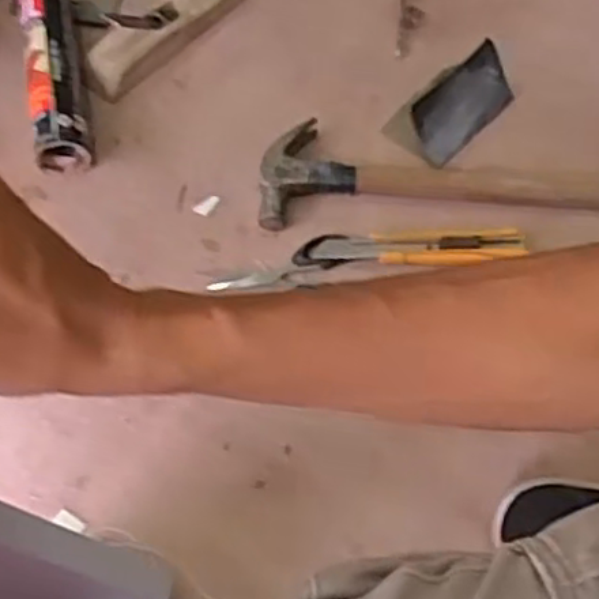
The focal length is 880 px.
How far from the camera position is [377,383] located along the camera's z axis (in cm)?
33.5

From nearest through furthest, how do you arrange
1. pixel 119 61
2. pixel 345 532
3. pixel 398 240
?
1. pixel 345 532
2. pixel 398 240
3. pixel 119 61

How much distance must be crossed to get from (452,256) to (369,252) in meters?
0.068

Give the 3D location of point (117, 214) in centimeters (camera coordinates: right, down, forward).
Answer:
(-15.8, -7.4, 76.1)

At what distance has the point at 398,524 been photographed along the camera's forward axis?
639 millimetres

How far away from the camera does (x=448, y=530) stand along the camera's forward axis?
0.635 metres

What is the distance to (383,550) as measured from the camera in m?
0.627

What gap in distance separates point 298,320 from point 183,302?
45 millimetres

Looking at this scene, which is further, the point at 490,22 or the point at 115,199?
the point at 490,22

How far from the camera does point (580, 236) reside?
2.485 ft

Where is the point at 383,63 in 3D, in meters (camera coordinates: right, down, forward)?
(0.081, -0.229, 0.853)

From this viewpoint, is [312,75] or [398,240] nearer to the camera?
[398,240]

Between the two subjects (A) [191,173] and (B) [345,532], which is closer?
(B) [345,532]

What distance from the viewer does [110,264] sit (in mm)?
732

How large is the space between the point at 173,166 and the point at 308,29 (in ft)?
0.686

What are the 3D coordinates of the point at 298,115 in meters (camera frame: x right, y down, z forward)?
(-0.001, -0.170, 0.811)

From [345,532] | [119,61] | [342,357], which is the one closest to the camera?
[342,357]

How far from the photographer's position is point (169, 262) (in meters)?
0.741

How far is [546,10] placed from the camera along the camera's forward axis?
891mm

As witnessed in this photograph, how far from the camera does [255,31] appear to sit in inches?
33.87

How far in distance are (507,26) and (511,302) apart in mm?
603

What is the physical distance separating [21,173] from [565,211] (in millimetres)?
480

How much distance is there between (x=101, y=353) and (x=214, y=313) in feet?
0.144
